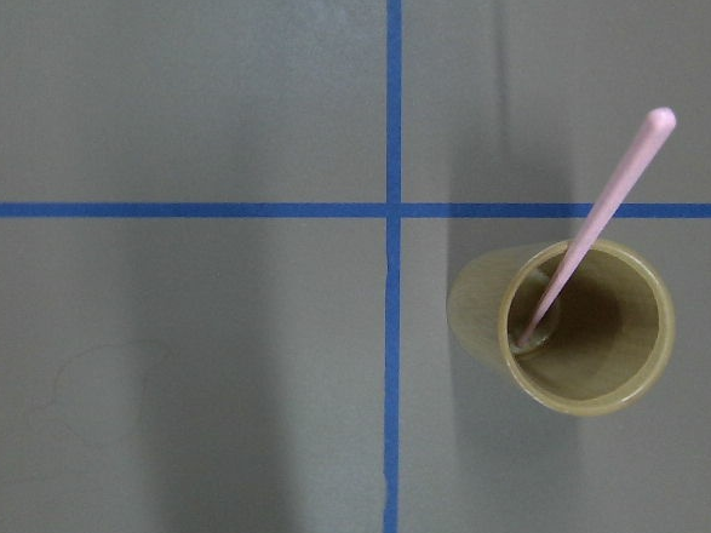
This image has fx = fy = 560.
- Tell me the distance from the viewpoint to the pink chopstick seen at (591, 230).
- 232 millimeters.
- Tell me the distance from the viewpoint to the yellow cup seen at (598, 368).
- 293 millimeters.
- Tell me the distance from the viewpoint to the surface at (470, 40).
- 381 millimeters.
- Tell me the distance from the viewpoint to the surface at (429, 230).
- 383 millimeters.
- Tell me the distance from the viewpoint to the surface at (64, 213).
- 378 millimeters.
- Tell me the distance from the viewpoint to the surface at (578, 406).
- 256 millimeters.
